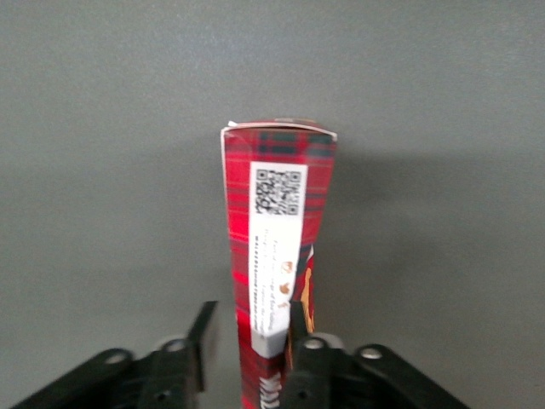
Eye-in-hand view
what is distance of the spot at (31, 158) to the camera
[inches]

8.6in

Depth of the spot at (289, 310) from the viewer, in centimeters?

12.7cm

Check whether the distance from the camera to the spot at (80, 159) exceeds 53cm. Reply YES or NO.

NO

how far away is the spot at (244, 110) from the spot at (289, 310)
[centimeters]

12.9cm

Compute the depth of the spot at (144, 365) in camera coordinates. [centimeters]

11.2cm

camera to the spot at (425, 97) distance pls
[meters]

0.200m

